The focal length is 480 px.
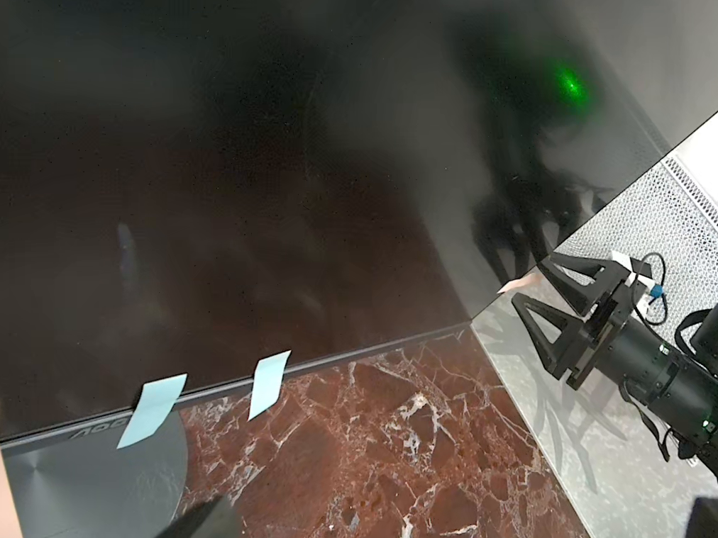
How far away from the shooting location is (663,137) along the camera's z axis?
289mm

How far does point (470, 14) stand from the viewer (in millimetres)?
137

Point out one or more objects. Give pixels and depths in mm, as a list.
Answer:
- monitor (151, 52): 115 mm

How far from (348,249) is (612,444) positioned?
64.2 centimetres

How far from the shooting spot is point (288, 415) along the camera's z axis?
0.53 metres

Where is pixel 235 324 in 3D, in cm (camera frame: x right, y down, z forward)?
(-5.5, 2.4, 24.8)

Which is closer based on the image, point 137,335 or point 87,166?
point 87,166

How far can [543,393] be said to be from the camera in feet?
2.47

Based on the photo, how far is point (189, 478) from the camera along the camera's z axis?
0.46m

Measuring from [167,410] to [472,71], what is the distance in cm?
23.5

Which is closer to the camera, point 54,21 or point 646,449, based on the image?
point 54,21

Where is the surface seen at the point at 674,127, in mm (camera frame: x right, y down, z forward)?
(214, -91, 284)

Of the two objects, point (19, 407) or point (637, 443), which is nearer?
point (19, 407)

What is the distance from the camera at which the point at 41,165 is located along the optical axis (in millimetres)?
130

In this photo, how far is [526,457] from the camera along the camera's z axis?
2.166 ft

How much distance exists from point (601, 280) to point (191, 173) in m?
0.36

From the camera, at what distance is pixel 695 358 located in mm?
353

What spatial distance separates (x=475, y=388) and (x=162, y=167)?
24.37 inches
